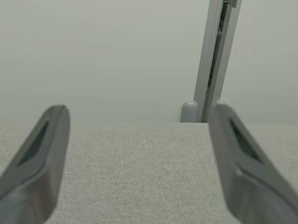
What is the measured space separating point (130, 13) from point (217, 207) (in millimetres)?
501

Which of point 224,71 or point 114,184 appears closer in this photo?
point 114,184

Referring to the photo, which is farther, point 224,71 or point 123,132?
point 224,71

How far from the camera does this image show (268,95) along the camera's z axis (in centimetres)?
85.9

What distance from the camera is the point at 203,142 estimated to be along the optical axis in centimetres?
45.1

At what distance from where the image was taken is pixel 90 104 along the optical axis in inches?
32.10

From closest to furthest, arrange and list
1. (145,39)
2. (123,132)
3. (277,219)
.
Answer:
1. (277,219)
2. (123,132)
3. (145,39)

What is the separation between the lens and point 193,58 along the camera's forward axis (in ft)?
2.597

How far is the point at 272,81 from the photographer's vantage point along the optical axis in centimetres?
84.0

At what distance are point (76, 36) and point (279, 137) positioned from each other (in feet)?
1.517

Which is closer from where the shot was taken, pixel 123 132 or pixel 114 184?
pixel 114 184

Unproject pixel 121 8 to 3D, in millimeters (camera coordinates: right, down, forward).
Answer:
(-56, -216, 718)

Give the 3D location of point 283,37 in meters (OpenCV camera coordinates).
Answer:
(0.310, -0.171, 0.789)

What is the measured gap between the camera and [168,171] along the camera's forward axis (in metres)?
0.382

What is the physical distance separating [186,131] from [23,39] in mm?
438

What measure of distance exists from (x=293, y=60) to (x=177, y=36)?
29.2cm

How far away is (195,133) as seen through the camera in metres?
0.473

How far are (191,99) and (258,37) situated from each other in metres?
0.209

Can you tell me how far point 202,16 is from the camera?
0.748 meters

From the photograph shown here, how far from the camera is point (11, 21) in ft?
2.308

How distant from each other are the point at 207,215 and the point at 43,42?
21.59 inches

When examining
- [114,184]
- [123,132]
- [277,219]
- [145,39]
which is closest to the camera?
[277,219]

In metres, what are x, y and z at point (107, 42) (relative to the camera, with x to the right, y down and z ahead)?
(-0.089, -0.152, 0.749)
